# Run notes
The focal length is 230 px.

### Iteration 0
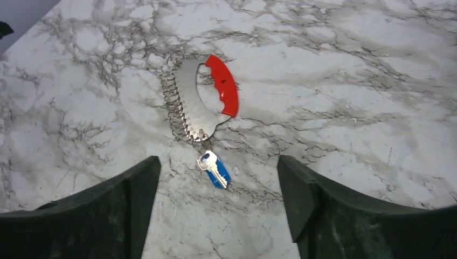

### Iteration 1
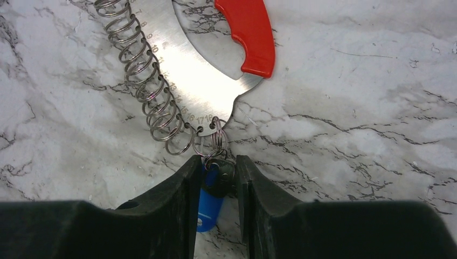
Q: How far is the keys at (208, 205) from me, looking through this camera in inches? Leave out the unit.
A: 6
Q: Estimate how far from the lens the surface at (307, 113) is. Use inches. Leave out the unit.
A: 6
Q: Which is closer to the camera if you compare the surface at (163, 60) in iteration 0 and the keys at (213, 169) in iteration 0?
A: keys at (213, 169) in iteration 0
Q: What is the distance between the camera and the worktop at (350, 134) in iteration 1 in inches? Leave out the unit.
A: 6
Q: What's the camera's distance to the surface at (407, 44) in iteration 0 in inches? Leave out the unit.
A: 12
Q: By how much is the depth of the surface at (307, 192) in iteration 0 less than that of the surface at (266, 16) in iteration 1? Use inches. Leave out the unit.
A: 2
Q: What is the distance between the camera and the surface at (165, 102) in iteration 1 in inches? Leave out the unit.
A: 6
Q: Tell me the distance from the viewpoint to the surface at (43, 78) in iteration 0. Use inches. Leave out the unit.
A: 18
